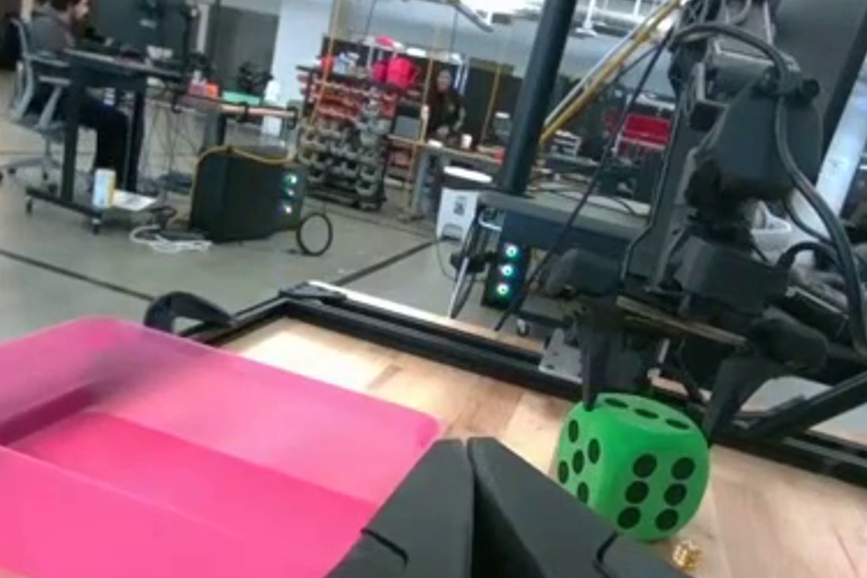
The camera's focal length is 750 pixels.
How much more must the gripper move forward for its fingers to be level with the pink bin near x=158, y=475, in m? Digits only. 0.307
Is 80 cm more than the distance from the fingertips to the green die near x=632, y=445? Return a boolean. true
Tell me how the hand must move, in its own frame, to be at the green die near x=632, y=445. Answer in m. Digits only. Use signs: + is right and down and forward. [0.125, 0.154, 0.293]
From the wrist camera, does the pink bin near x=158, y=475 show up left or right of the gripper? left
